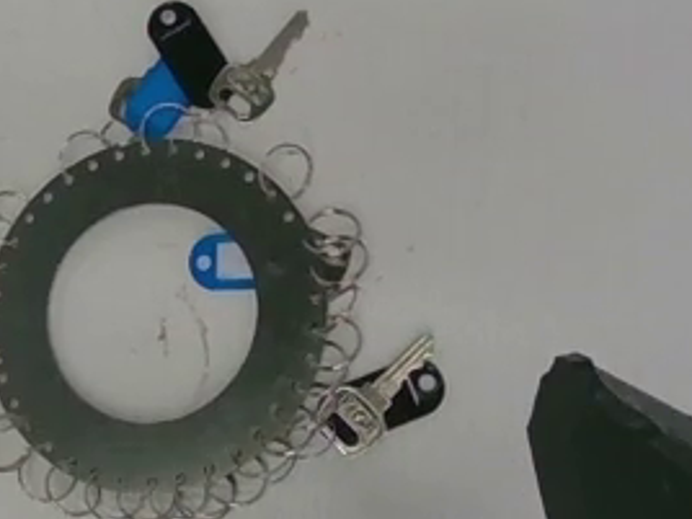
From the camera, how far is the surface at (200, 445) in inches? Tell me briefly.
16 inches.
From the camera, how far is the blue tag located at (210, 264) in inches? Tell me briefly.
17 inches.
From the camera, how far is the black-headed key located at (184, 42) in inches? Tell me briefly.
18 inches.
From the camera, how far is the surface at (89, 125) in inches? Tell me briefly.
18 inches.
